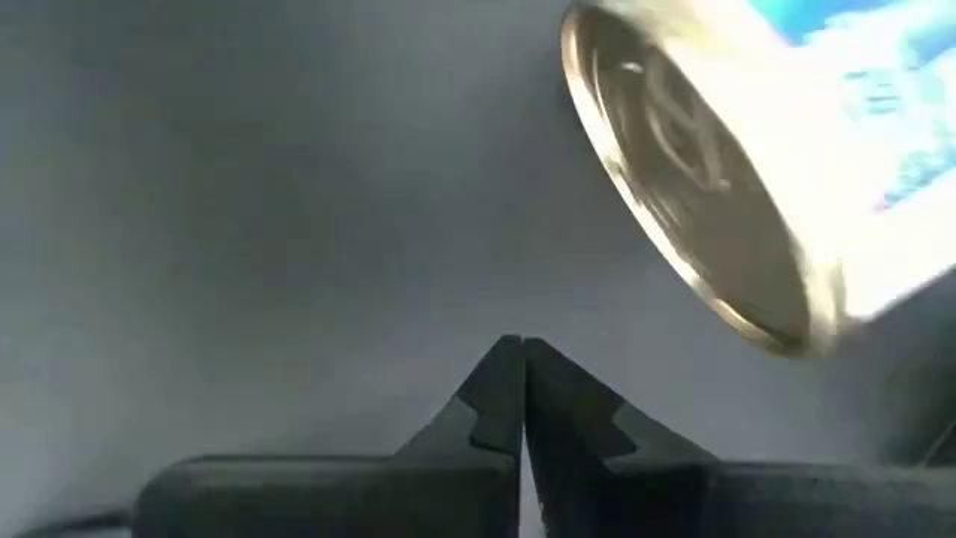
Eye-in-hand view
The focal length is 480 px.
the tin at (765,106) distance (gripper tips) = 6.6 centimetres.
